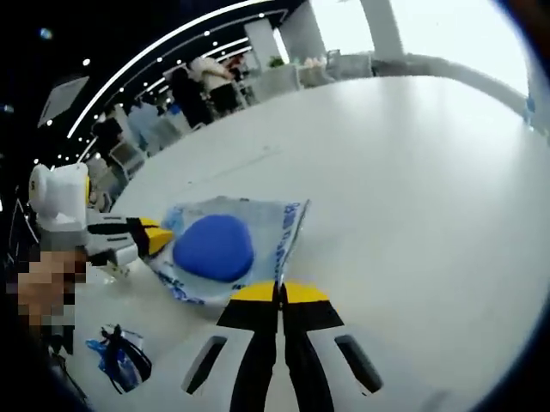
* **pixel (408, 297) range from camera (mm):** 115
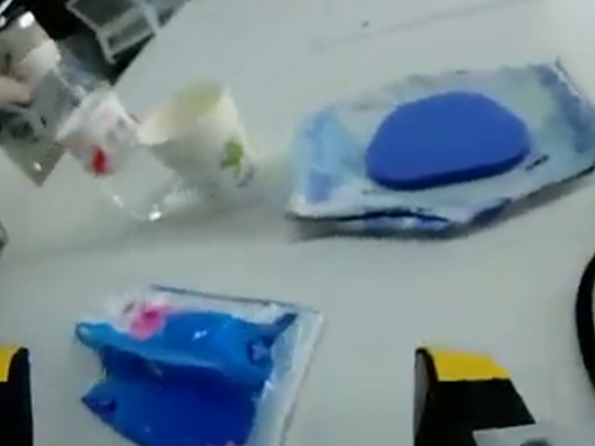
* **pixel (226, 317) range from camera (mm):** 211
